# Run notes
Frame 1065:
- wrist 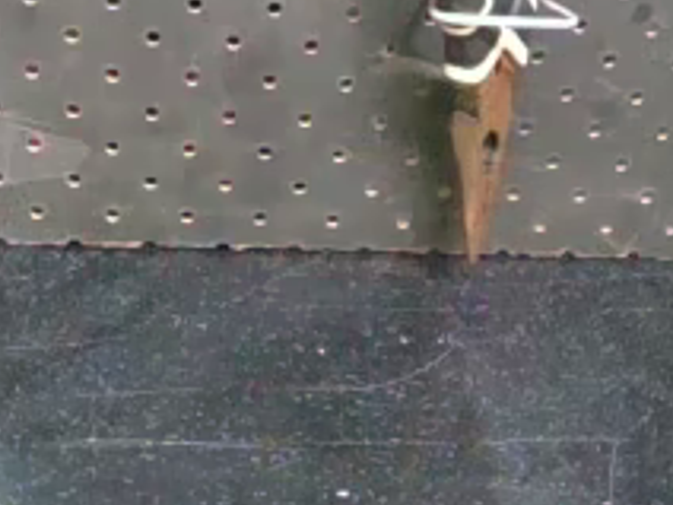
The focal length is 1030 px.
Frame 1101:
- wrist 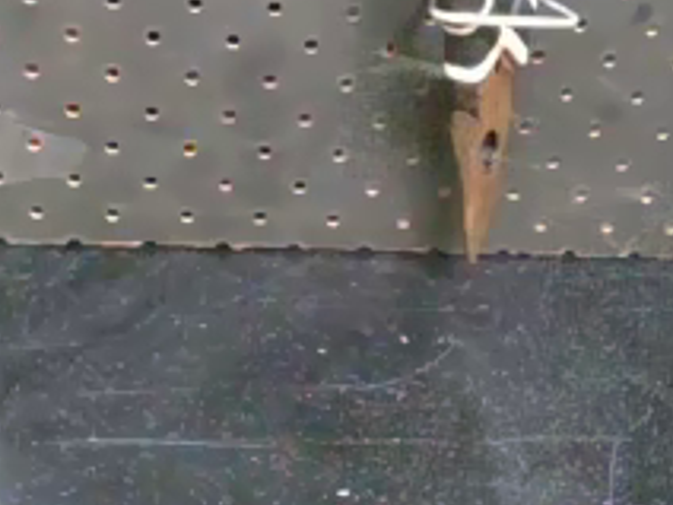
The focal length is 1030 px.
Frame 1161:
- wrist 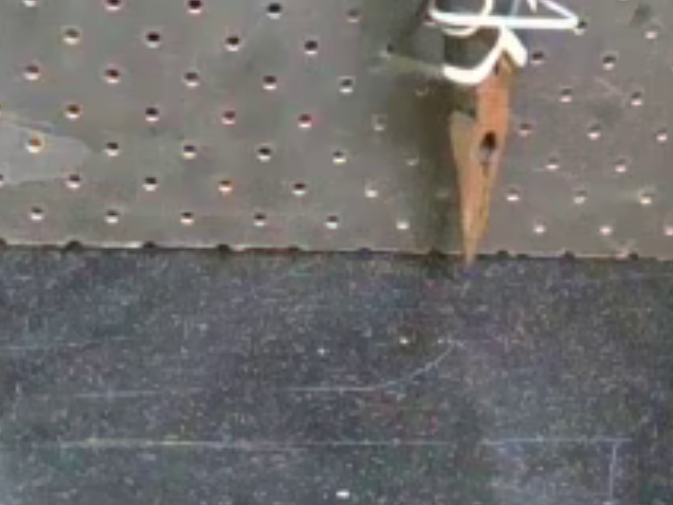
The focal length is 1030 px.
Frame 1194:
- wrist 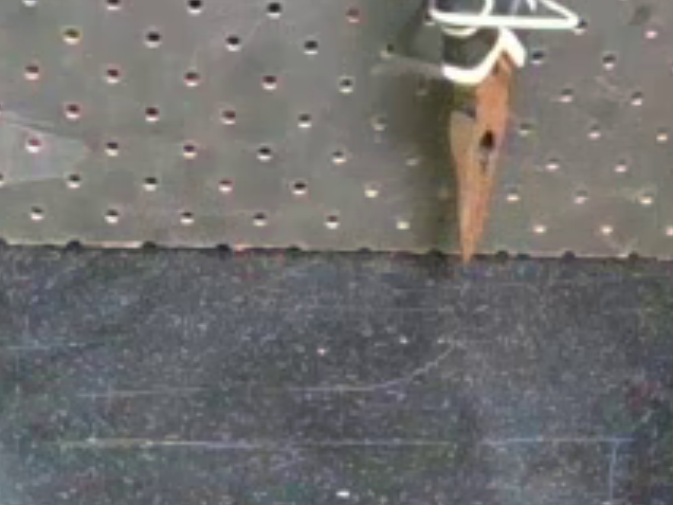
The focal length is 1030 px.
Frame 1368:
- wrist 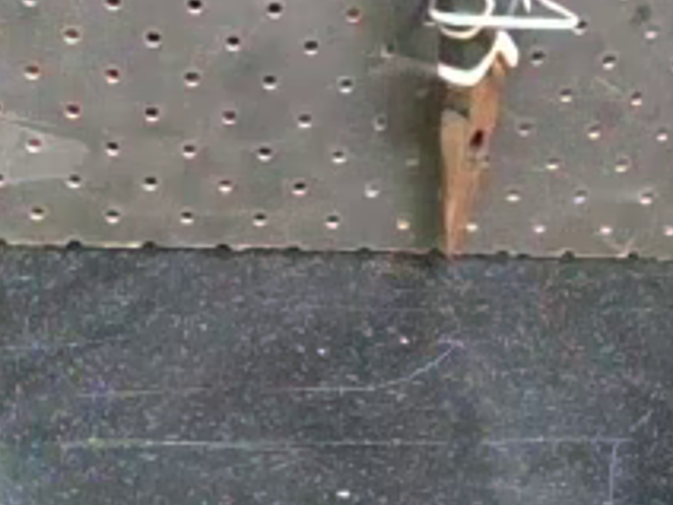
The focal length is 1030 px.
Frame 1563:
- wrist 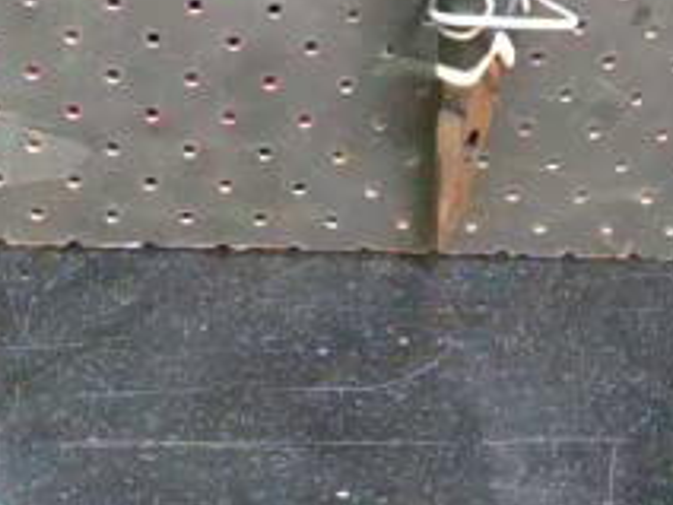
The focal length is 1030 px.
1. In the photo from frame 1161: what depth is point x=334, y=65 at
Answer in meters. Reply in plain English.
Point x=334, y=65 appears at a camera distance of 0.340 m.
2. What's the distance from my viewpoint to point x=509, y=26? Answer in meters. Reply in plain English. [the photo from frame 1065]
The range from the camera to point x=509, y=26 is 0.309 m.
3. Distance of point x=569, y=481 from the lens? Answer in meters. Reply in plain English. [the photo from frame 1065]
From where the picture was taken, point x=569, y=481 is about 0.306 m away.
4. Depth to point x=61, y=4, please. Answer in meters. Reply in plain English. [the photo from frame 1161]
The camera is separated from point x=61, y=4 by 0.318 m.
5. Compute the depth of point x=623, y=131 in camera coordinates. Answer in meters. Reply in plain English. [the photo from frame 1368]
Measured from the camera, point x=623, y=131 is 0.367 m away.
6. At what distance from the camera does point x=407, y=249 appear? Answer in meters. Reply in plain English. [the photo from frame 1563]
Seen from the camera, point x=407, y=249 lies at a depth of 0.382 m.
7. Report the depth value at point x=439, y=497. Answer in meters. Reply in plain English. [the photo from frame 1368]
The z-distance from the camera to point x=439, y=497 is 0.295 m.
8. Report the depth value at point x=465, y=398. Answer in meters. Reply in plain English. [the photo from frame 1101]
Point x=465, y=398 appears at a camera distance of 0.326 m.
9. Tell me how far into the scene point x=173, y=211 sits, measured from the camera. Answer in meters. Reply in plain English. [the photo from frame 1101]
Measured from the camera, point x=173, y=211 is 0.361 m away.
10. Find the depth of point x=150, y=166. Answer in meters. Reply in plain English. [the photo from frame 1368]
From the look of it, point x=150, y=166 is 0.351 m from the camera.
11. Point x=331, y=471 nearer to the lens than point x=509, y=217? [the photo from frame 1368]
Yes.
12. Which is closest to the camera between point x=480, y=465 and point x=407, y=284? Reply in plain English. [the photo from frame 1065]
Point x=480, y=465 and point x=407, y=284 differ in depth, and the closer of them is point x=480, y=465.
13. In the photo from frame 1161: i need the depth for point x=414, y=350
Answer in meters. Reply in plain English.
Relative to the camera, point x=414, y=350 sits at a depth of 0.342 m.
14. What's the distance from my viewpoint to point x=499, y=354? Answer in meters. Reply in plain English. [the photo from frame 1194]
The camera is separated from point x=499, y=354 by 0.345 m.
